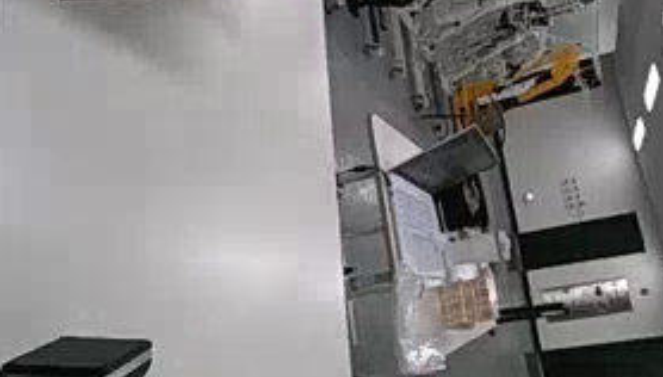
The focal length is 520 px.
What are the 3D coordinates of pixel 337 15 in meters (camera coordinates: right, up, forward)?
(0.043, 1.131, 3.351)

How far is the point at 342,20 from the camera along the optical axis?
3387mm

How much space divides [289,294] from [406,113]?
3.925m

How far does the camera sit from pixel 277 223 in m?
0.531

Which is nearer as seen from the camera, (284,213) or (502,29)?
(284,213)

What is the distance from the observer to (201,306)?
40.9 centimetres

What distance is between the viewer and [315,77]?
2.259 feet

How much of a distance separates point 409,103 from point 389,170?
3407 mm

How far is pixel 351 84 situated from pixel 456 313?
2.310 metres

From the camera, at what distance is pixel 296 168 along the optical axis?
593 millimetres

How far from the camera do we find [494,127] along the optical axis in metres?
4.677

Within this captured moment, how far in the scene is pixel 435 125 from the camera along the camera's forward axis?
5.144m

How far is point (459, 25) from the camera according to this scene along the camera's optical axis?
4993 mm

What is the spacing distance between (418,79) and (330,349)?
4.320m

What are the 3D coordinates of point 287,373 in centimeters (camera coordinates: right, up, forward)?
(-3.9, -16.9, 49.1)

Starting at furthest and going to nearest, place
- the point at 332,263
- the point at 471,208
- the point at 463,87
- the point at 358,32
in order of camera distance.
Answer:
the point at 463,87 → the point at 358,32 → the point at 471,208 → the point at 332,263

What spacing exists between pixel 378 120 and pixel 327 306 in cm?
76.1

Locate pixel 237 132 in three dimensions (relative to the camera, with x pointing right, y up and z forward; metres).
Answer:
(-0.088, 0.054, 0.503)

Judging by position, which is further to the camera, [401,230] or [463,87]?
[463,87]

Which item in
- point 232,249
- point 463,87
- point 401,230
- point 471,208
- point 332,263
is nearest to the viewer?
point 232,249

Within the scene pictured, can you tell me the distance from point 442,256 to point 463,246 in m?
0.107

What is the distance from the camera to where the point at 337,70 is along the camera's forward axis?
3162mm

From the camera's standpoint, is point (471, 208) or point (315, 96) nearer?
point (315, 96)
